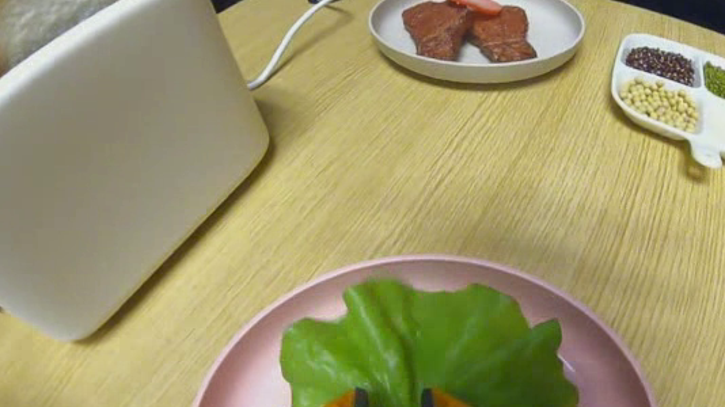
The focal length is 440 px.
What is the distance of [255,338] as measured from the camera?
0.200 m

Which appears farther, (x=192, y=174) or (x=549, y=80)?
(x=549, y=80)

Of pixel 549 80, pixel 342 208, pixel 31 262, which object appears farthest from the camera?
pixel 549 80

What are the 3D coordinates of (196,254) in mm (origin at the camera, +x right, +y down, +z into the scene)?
(-111, 38, 281)

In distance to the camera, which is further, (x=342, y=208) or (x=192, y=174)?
(x=342, y=208)

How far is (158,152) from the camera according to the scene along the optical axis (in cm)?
22.6

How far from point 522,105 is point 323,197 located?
0.565 ft

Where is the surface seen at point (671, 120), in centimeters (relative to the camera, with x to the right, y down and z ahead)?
(22.5, -7.3, 26.6)

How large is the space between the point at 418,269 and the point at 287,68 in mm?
302

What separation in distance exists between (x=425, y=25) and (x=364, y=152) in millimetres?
179

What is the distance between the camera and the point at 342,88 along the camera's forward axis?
1.237 ft

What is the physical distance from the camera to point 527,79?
0.342 meters

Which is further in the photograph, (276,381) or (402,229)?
(402,229)

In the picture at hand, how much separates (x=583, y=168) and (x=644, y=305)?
0.114 m

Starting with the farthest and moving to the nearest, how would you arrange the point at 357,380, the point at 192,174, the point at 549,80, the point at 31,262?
the point at 549,80 > the point at 192,174 > the point at 31,262 > the point at 357,380

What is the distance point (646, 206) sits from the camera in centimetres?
23.8

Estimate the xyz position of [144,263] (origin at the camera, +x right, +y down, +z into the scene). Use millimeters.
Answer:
(-135, 41, 250)

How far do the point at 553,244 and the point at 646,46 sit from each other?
27.3 cm

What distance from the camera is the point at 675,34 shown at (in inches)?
14.53

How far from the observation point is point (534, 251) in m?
0.236

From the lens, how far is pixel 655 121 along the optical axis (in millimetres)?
264

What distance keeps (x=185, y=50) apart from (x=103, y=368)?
0.225 metres

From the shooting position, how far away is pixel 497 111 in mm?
321
